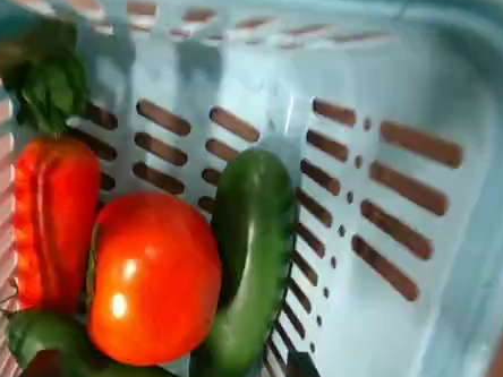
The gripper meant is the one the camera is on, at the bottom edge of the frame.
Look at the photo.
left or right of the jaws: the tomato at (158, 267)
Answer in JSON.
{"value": "left"}
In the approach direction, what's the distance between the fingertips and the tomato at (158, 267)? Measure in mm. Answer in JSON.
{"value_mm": 48}
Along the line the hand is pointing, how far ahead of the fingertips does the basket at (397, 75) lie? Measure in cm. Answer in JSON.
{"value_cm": 1.6}
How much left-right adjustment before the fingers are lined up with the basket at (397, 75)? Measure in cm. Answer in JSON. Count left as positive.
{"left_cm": -8.0}
